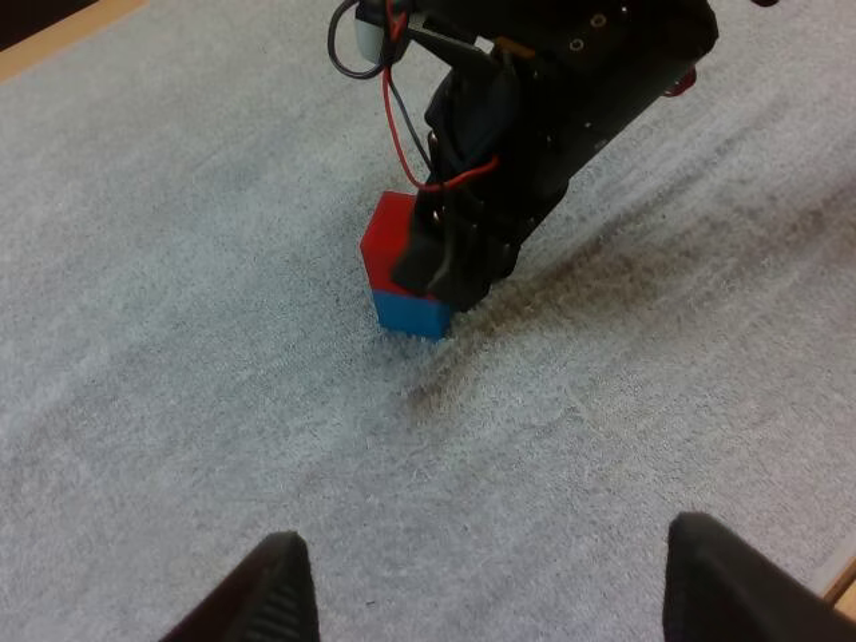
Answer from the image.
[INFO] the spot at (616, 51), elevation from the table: 20.2 centimeters
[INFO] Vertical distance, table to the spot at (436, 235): 11.3 centimeters
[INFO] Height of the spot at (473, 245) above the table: 11.2 centimeters
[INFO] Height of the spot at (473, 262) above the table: 10.3 centimeters
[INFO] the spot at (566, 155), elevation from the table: 15.3 centimeters
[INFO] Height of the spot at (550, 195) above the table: 12.5 centimeters
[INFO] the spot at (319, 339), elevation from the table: 0.0 centimeters
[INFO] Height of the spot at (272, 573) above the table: 30.0 centimeters
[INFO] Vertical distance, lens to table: 39.3 centimeters
